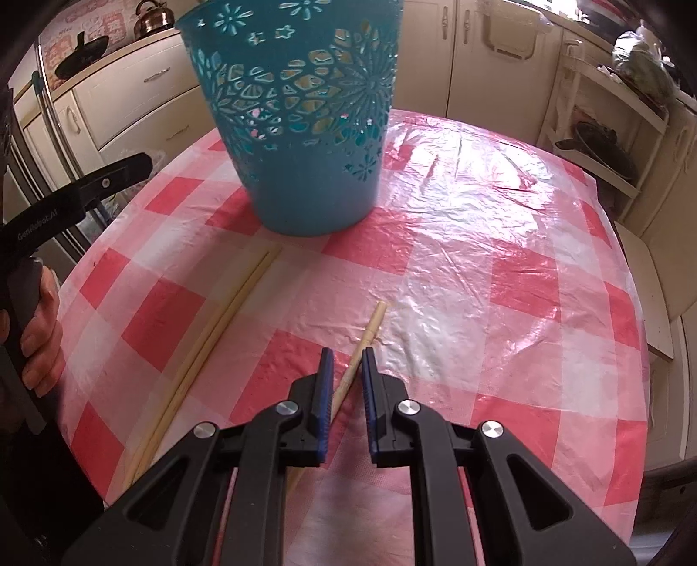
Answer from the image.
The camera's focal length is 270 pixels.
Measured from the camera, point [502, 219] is 7.2 inches away.
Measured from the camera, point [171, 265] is 6.8 inches away.
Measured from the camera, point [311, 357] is 5.3 inches away.
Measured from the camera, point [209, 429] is 2.5 inches away.
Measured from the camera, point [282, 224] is 6.9 inches away.
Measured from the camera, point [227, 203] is 8.3 inches away.
